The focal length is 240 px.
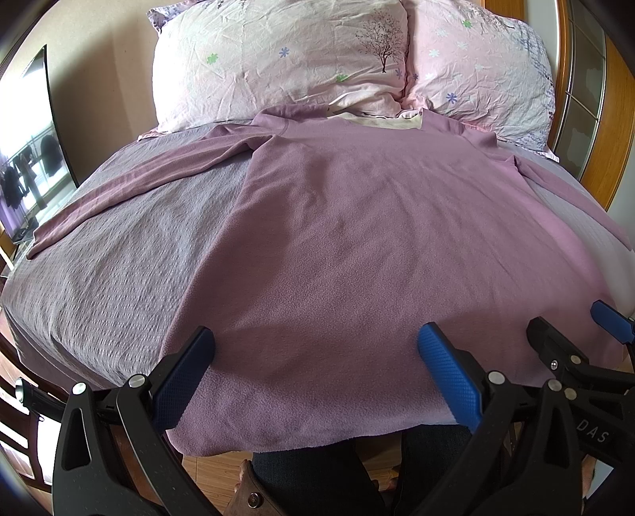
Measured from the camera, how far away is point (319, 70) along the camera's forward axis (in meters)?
0.36

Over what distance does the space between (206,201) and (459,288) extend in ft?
0.70

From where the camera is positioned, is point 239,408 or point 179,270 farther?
point 179,270

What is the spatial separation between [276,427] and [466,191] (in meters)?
0.26

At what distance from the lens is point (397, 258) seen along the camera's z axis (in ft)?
0.49

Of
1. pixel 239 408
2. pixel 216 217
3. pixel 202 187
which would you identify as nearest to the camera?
pixel 239 408

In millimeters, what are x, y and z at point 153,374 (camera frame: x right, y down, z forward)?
(-58, 42, 68)

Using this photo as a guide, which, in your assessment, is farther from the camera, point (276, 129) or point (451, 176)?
point (276, 129)

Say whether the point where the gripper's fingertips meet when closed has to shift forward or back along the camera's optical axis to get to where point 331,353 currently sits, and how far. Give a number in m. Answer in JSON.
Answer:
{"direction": "back", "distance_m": 0.022}

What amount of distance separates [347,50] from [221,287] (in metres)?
0.48

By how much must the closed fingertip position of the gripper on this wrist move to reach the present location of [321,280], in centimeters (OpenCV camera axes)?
(0.5, -2.3, 0.6)

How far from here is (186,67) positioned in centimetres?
34.1

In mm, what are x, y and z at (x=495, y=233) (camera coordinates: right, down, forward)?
(156, -22, 168)

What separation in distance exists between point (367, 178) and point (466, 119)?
1.416 feet

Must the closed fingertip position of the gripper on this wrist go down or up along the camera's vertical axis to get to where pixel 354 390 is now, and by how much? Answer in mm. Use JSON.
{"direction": "down", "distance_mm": 23}

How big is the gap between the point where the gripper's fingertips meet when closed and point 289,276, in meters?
0.03

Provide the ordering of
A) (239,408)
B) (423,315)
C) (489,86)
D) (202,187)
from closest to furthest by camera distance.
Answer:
(239,408) < (423,315) < (202,187) < (489,86)

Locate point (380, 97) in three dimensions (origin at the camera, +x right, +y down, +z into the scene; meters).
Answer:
(0.132, -0.318, 0.391)

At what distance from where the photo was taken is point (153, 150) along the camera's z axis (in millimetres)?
365

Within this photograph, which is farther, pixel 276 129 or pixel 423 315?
pixel 276 129

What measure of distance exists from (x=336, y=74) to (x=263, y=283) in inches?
17.11

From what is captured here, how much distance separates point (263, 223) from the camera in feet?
0.55

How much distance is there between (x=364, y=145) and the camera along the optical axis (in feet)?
0.94

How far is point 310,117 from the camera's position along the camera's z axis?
0.40 metres

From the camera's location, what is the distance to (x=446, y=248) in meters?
0.15

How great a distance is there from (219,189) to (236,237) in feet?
0.32

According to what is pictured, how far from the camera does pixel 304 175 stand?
22.1 cm
